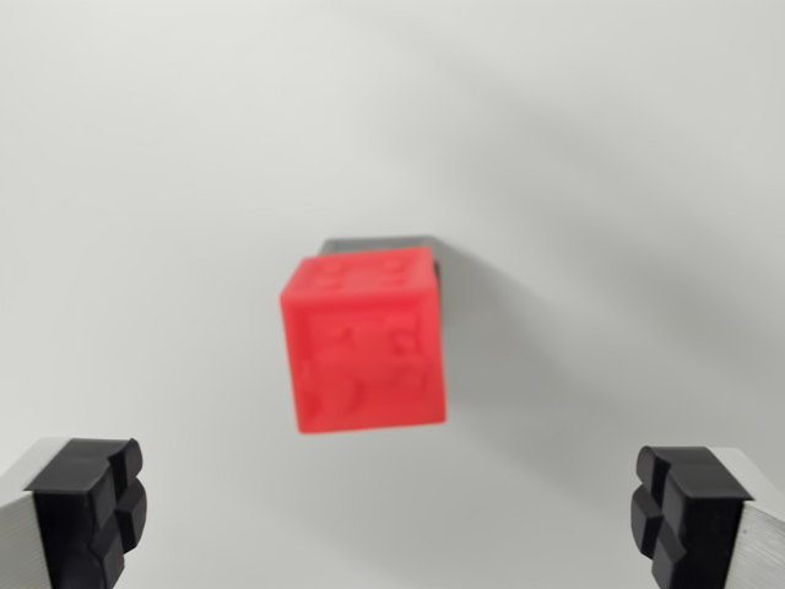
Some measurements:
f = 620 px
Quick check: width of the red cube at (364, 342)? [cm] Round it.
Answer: about 5 centimetres
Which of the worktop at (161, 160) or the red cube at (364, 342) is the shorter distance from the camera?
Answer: the red cube
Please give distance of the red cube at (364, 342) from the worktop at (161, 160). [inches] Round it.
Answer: about 6 inches
